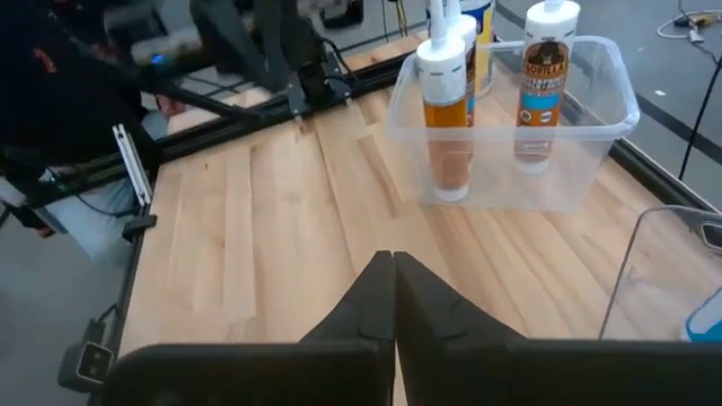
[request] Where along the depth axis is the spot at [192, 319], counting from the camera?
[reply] It's roughly 491 mm from the lens.
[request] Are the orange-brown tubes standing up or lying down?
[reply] They are standing upright.
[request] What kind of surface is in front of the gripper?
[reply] A light wooden tabletop
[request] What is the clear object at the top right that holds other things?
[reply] A clear plastic tub
